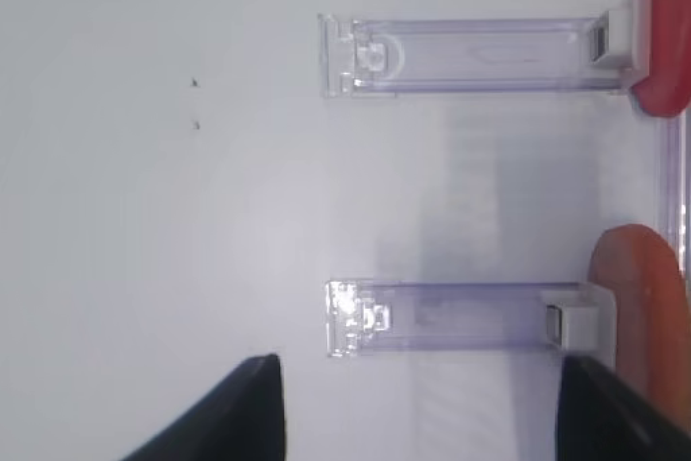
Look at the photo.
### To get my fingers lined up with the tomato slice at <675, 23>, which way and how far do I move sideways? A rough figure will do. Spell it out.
Right ten centimetres.

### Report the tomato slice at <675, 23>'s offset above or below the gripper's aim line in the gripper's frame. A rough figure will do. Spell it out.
Up five centimetres.

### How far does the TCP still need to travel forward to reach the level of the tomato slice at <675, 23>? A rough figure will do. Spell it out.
Seventeen centimetres.

